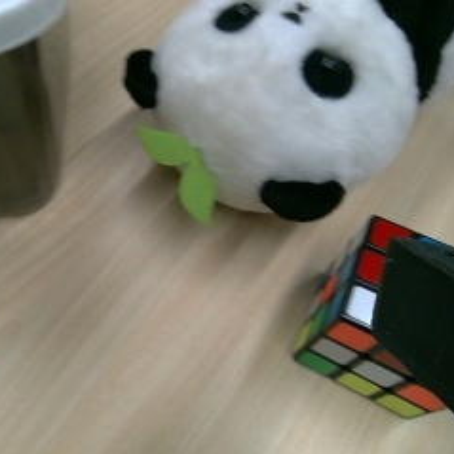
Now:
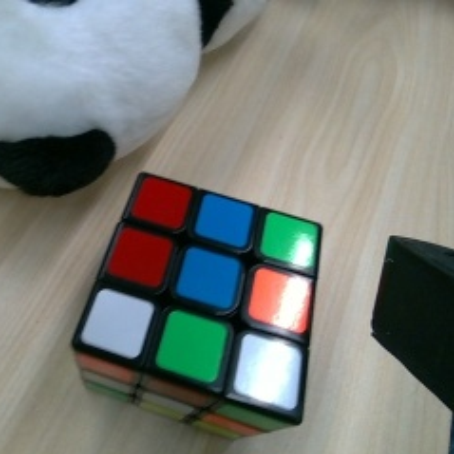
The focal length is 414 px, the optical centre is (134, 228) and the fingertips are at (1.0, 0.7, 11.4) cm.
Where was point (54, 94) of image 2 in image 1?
[317, 154]
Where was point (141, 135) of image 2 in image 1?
[357, 188]
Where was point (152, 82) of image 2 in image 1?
[378, 153]
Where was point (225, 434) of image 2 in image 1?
[401, 411]
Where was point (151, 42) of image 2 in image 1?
[385, 127]
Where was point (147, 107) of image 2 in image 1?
[368, 169]
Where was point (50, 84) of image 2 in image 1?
[317, 148]
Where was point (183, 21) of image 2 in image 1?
[408, 115]
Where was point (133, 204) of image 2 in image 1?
[371, 235]
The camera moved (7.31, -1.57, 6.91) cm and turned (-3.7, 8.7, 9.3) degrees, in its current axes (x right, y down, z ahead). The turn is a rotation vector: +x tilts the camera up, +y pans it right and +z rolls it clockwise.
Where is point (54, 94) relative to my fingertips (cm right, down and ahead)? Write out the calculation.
Same point in image 1: (317, 154)
Lens distortion: small
Corrected for the turn = (317, 154) rotated by (3.7, -8.7, -9.3) degrees = (233, 108)
Disparity in x = 233 − 54 = 179 px
Pixels from centre = 233 − 134 = 99 px
Depth = (focal length × move right − pixels from centre × move ahead) ÷ disparity = (414 × 7.31 − 99 × 6.91) ÷ 179 = (3026.34 − 684.09) ÷ 179 = 2342.25 ÷ 179 = 13.1 cm
Right of the camera = (x − centre x) × depth ÷ focal length = (54 − 134) × 13.1 ÷ 414 = -2.5 cm
Down from the camera = (y − centre y) × depth ÷ focal length = (94 − 228) × 13.1 ÷ 414 = -4.2 cm
Offset = (right, down, depth) − fingertips = (-2.5, -4.2, 13.1) − (1.0, 0.7, 11.4) = (-3.5, -4.9, 1.7) cm
Between the fingers? no
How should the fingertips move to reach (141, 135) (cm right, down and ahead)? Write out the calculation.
Same point in image 1: (357, 188)
Lens distortion: small
Corrected for the turn = (357, 188) rotated by (3.7, -8.7, -9.3) degrees = (273, 136)
Disparity in x = 273 − 141 = 132 px
Pixels from centre = 273 − 134 = 139 px
Depth = (focal length × move right − pixels from centre × move ahead) ÷ disparity = (414 × 7.31 − 139 × 6.91) ÷ 132 = (3026.34 − 960.49) ÷ 132 = 2065.85 ÷ 132 = 15.7 cm
Right of the camera = (x − centre x) × depth ÷ focal length = (141 − 134) × 15.7 ÷ 414 = 0.3 cm
Down from the camera = (y − centre y) × depth ÷ focal length = (135 − 228) × 15.7 ÷ 414 = -3.5 cm
Offset = (right, down, depth) − fingertips = (0.3, -3.5, 15.7) − (1.0, 0.7, 11.4) = (-0.7, -4.2, 4.3) cm
Between the fingers? no
